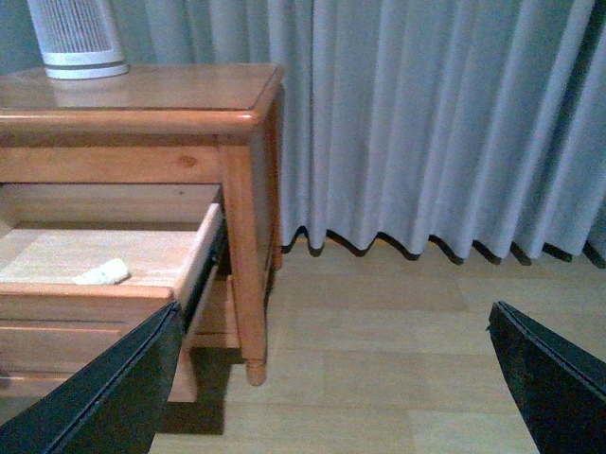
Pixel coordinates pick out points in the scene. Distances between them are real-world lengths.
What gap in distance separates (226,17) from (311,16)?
178 millimetres

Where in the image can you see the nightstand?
(143, 105)

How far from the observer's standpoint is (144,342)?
0.082 meters

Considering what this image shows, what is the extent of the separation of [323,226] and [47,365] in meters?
0.766

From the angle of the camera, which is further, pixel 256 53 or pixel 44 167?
pixel 256 53

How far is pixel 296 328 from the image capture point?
83.6 cm

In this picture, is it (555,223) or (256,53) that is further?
(555,223)

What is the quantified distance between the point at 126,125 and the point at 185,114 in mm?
70

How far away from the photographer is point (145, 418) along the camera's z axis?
83 mm

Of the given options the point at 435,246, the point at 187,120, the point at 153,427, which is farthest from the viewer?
the point at 435,246

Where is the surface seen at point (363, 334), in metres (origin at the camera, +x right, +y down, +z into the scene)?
(0.130, 0.223, 0.817)

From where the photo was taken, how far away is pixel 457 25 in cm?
75.0

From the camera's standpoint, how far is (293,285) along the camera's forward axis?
0.972 meters

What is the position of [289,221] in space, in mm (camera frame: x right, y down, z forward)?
(-39, -27, 1048)

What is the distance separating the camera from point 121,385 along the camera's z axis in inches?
2.87

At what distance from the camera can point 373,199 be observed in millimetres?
993

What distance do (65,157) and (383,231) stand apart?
80.6 cm

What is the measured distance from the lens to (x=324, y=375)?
72.4 cm
